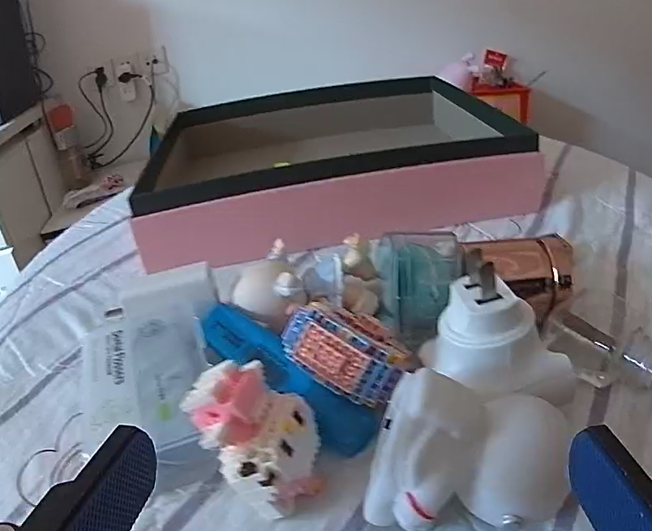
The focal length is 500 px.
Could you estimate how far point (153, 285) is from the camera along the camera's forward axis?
0.825ft

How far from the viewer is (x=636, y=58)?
1.54 m

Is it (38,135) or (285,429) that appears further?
(38,135)

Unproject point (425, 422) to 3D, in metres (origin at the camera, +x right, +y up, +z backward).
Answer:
(0.029, -0.046, -0.138)

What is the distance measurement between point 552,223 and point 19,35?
1.49m

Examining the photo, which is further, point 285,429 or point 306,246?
point 306,246

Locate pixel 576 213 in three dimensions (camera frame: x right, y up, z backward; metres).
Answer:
(0.180, 0.039, -0.328)

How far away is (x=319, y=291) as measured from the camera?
0.847 feet

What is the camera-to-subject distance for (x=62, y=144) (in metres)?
1.32

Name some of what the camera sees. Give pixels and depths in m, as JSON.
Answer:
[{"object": "rose-gold cylinder", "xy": [525, 271], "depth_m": 0.222}, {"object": "pink-bowed block cat", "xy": [249, 433], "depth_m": 0.159}, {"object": "white figurine", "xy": [452, 450], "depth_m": 0.138}, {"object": "blue case", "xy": [289, 377], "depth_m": 0.206}, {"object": "open pink box", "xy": [338, 206], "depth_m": 0.322}, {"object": "white plug adapter", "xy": [484, 328], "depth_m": 0.175}]

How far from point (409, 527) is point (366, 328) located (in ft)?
0.29

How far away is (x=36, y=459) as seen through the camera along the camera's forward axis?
195 millimetres

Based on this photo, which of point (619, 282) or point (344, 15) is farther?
point (344, 15)

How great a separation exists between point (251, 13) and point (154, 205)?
127.4 cm

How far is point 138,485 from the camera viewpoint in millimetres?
95

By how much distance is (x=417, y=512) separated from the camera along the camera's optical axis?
0.14m

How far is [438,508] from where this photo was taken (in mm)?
137

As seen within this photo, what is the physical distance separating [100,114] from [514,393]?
155.2cm
